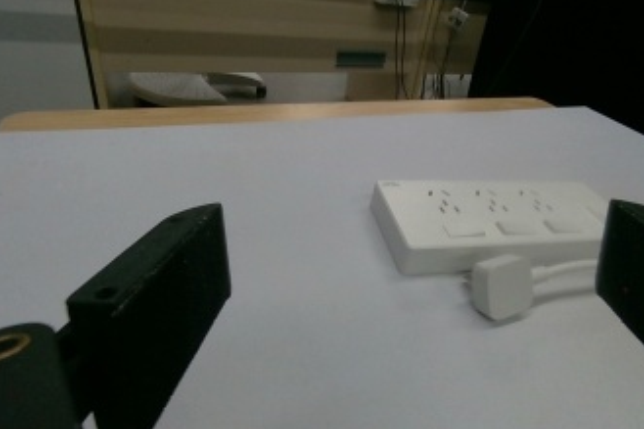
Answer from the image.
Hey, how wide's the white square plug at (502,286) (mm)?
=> 42 millimetres
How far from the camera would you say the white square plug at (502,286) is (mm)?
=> 263 millimetres
